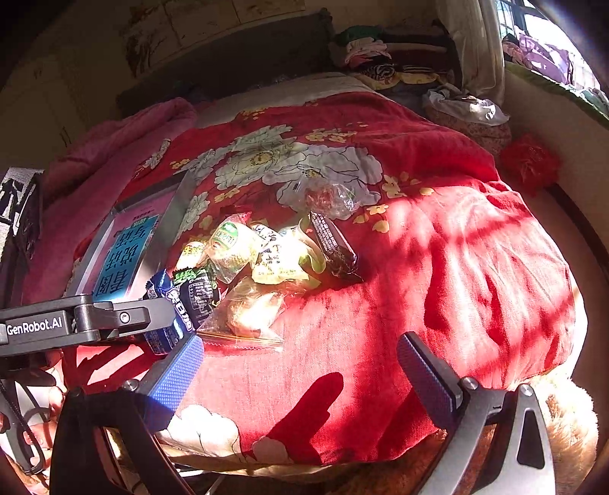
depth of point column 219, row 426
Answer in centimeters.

roughly 13.8 cm

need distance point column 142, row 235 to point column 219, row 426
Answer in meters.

roughly 0.316 m

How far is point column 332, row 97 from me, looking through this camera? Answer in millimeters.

roughly 546 mm

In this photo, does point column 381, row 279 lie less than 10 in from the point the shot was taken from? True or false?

true

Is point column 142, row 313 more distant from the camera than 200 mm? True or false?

false

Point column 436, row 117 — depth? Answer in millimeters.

roughly 973 mm

